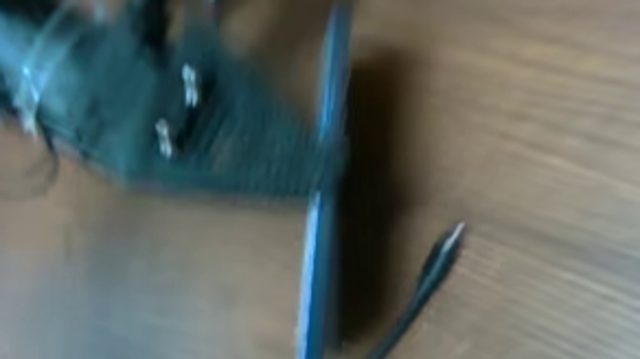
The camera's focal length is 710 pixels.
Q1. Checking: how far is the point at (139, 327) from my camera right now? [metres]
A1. 0.466 metres

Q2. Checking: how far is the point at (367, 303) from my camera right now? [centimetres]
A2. 33.7 centimetres

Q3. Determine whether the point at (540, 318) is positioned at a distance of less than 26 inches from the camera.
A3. yes

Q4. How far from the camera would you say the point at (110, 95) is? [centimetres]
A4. 26.3 centimetres

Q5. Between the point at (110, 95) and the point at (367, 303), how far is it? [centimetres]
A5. 15.2 centimetres

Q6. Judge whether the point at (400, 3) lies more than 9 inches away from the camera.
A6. yes

